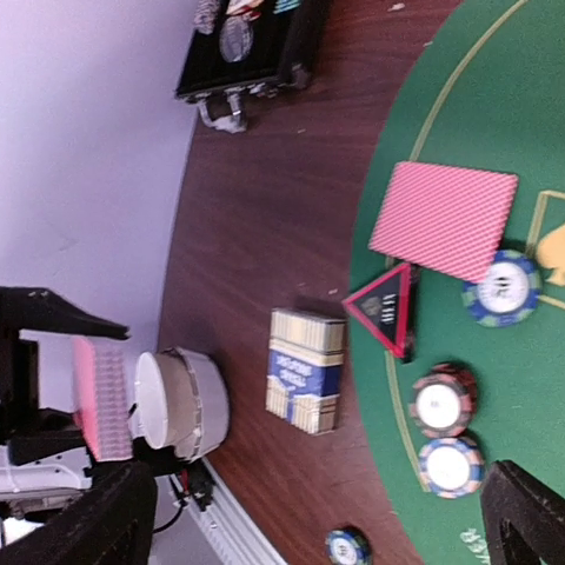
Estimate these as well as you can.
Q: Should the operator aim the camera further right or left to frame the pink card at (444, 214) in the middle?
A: right
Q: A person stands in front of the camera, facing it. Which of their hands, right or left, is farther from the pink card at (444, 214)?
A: right
